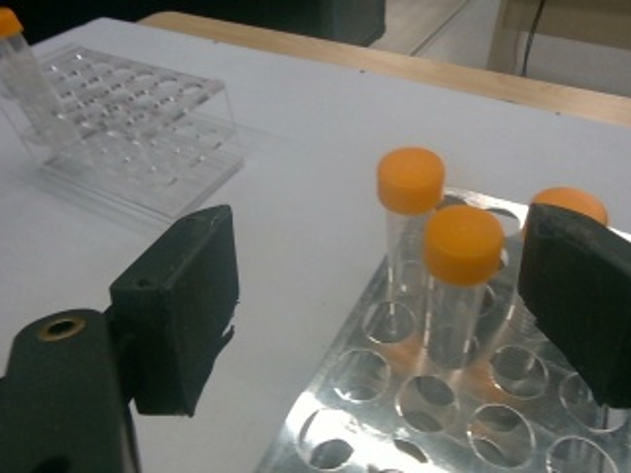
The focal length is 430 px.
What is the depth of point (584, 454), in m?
0.126
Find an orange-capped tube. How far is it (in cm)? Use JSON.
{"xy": [464, 233], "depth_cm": 11.2}
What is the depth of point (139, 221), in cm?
30.7
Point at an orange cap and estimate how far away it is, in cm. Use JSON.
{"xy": [411, 168], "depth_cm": 13.0}
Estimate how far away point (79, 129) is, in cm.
28.3
